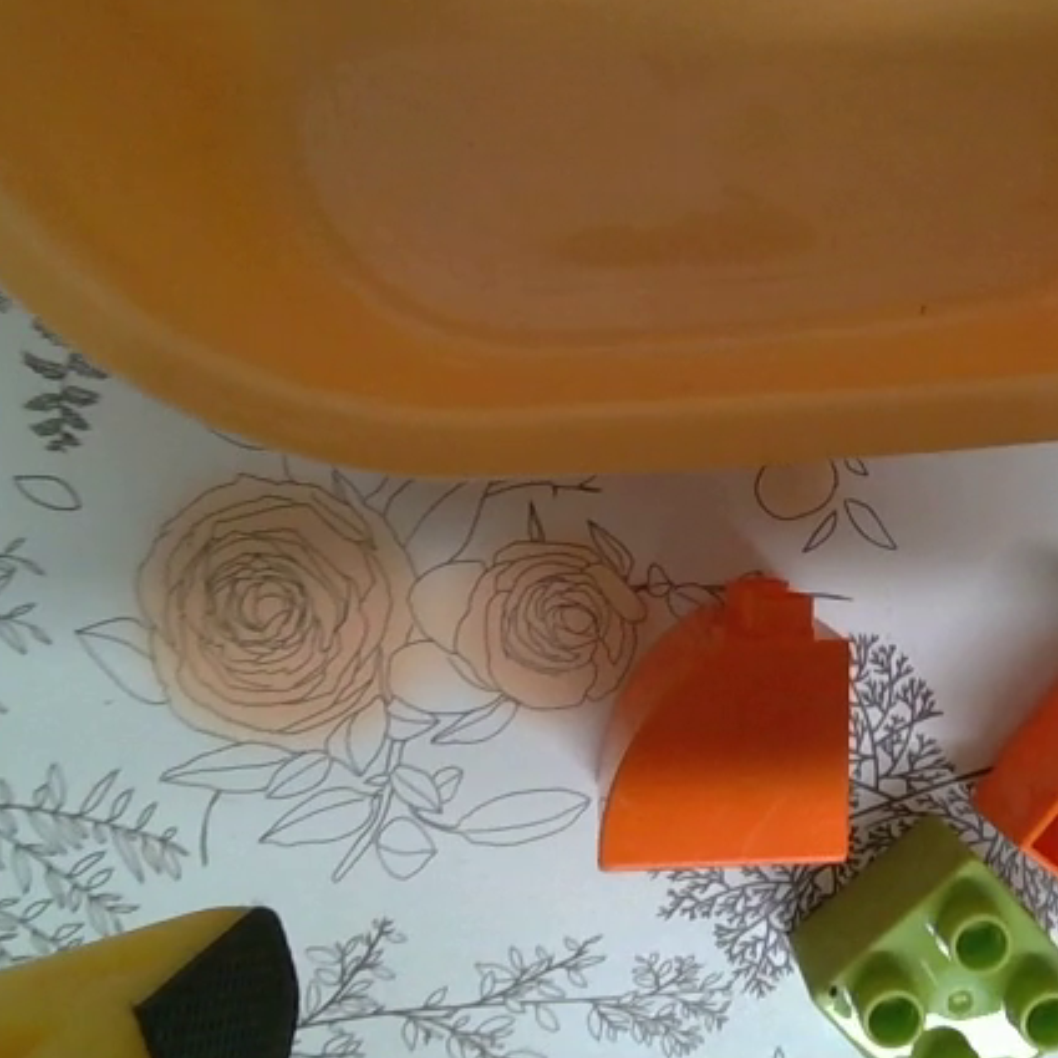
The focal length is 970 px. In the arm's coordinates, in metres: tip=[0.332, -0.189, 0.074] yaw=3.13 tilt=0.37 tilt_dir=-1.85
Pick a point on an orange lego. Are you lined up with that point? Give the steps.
Orange lego: pixel (728, 728)
Going straight down, the gripper lands at: (658, 829)
Error right in the picture: about 0.009 m
Error up in the picture: about 0.014 m
Picture right, in the arm's axes = (cos(yaw), sin(yaw)) = (cos(3.13), sin(3.13)) = (-1.000, 0.012)
Picture up, in the arm's axes = (-sin(yaw), cos(yaw)) = (-0.012, -1.000)
Move = error right * picture right + error up * picture up = 0.009 * (-1.000, 0.012) + 0.014 * (-0.012, -1.000) = (-0.009, -0.014) m
Goal = tip + move = (0.332, -0.189) + (-0.009, -0.014) = (0.323, -0.203) m
Length of the move = sqrt((-0.009)^2 + (-0.014)^2) = 0.017 m
Lined up (within 0.02 m)? 0.017 < 0.02, so yes
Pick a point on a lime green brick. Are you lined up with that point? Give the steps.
Lime green brick: pixel (922, 959)
Going straight down, the gripper lands at: (658, 829)
Error right in the picture: about 0.037 m
Error up in the picture: about -0.023 m
Picture right, in the arm's axes = (cos(yaw), sin(yaw)) = (cos(3.13), sin(3.13)) = (-1.000, 0.012)
Picture up, in the arm's axes = (-sin(yaw), cos(yaw)) = (-0.012, -1.000)
Move = error right * picture right + error up * picture up = 0.037 * (-1.000, 0.012) + (-0.023) * (-0.012, -1.000) = (-0.037, 0.023) m
Goal = tip + move = (0.332, -0.189) + (-0.037, 0.023) = (0.295, -0.166) m
Length of the move = sqrt((-0.037)^2 + 0.023^2) = 0.044 m
Lined up (within 0.02 m)? 0.044 >= 0.02, so no
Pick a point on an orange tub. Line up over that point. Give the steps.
Orange tub: pixel (419, 232)
Going straight down, the gripper lands at: (658, 829)
Error right in the picture: about -0.031 m
Error up in the picture: about 0.082 m
Picture right, in the arm's axes = (cos(yaw), sin(yaw)) = (cos(3.13), sin(3.13)) = (-1.000, 0.012)
Picture up, in the arm's axes = (-sin(yaw), cos(yaw)) = (-0.012, -1.000)
Move = error right * picture right + error up * picture up = -0.031 * (-1.000, 0.012) + 0.082 * (-0.012, -1.000) = (0.030, -0.082) m
Goal = tip + move = (0.332, -0.189) + (0.030, -0.082) = (0.362, -0.271) m
Length of the move = sqrt(0.030^2 + (-0.082)^2) = 0.087 m
Lined up already (within 0.02 m)? 0.087 >= 0.02, so no
